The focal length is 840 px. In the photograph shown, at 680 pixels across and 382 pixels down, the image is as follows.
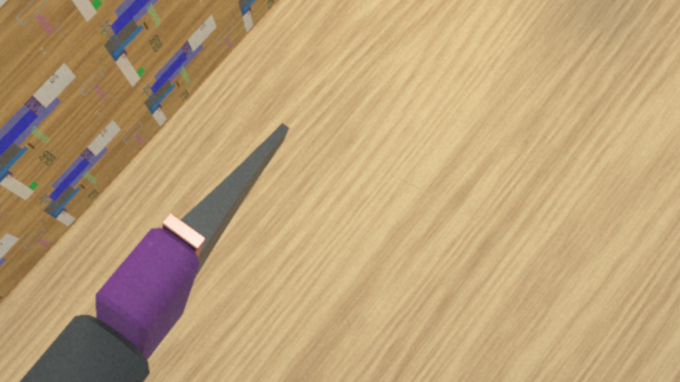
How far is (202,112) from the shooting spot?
71.6 centimetres

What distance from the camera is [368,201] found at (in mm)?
695

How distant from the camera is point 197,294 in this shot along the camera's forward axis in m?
0.679

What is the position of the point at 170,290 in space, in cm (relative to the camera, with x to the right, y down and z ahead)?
(-7.0, 4.1, 34.6)

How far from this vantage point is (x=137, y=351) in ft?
1.198

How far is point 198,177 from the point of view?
27.64 inches

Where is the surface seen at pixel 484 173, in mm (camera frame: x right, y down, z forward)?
(120, -14, 699)

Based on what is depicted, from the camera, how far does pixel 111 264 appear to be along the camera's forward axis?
68.5cm

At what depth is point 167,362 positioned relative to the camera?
66.6cm

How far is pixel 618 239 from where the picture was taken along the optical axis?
68.5cm

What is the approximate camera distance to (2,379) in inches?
26.18
